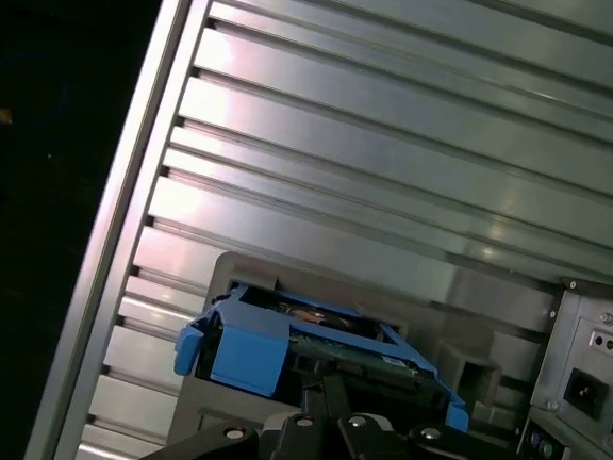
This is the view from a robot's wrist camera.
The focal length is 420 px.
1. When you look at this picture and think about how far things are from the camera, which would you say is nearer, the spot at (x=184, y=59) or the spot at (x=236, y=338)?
The spot at (x=236, y=338)
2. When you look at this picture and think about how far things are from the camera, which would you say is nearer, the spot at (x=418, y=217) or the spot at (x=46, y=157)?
The spot at (x=418, y=217)
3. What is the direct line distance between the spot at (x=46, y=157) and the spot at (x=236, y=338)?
1173 millimetres
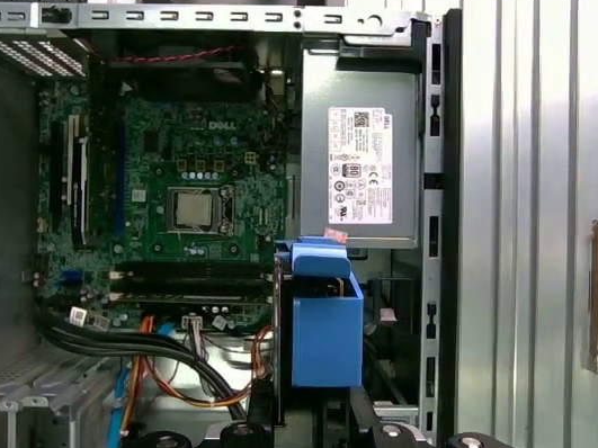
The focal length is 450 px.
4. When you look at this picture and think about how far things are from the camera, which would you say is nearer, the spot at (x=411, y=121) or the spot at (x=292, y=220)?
The spot at (x=411, y=121)
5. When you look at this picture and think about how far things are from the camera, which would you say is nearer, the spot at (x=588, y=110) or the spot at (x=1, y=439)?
The spot at (x=1, y=439)
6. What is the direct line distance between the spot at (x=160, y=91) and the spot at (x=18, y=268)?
215 millimetres
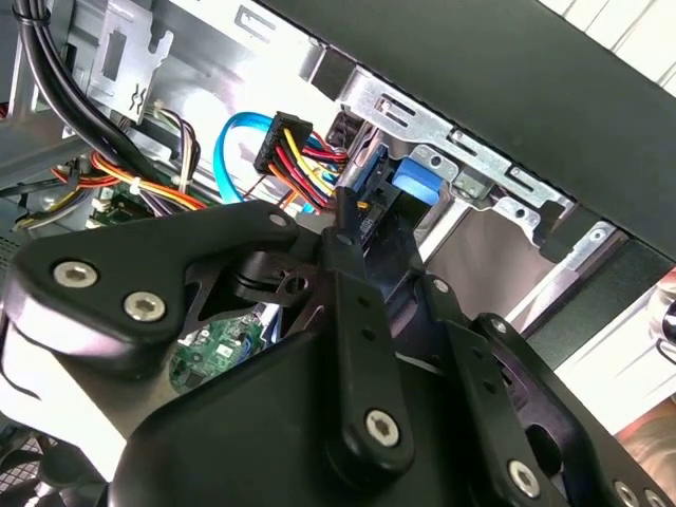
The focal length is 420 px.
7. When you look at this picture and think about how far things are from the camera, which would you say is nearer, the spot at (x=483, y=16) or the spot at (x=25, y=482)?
The spot at (x=483, y=16)
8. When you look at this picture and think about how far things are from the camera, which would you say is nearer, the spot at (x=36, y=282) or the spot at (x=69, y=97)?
The spot at (x=36, y=282)
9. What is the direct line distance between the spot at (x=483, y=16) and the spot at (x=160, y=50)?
188 millimetres
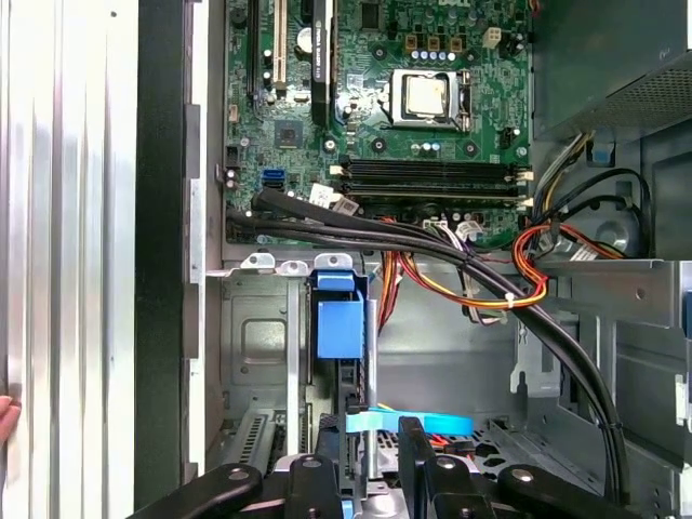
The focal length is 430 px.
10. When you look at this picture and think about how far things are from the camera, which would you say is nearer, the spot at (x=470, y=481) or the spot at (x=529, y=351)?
The spot at (x=470, y=481)
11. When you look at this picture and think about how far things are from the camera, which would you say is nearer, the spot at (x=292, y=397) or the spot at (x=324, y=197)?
The spot at (x=292, y=397)
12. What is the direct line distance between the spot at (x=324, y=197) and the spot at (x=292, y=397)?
126 millimetres
